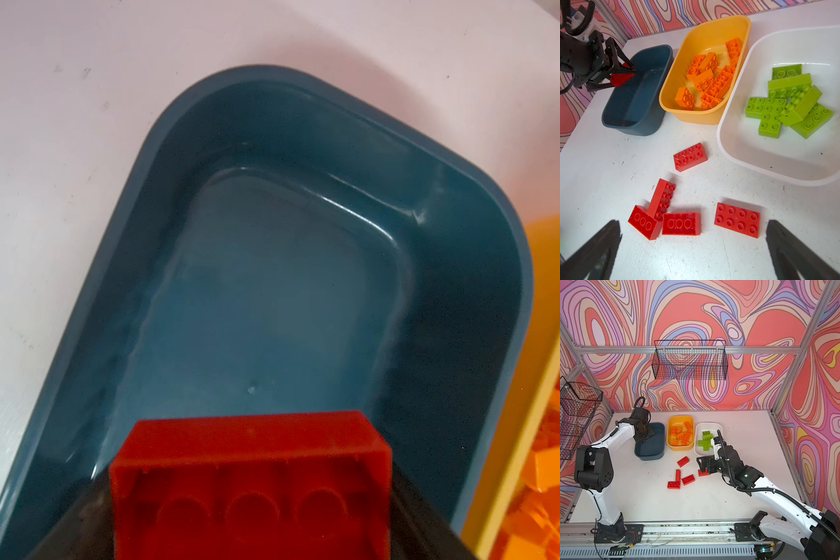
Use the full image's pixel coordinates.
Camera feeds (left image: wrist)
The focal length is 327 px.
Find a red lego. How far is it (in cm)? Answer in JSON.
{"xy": [250, 449], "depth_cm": 7.6}
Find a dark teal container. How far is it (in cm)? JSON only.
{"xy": [285, 298], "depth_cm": 18.5}
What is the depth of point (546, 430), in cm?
18.6
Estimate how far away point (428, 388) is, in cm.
16.1
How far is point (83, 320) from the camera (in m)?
0.109
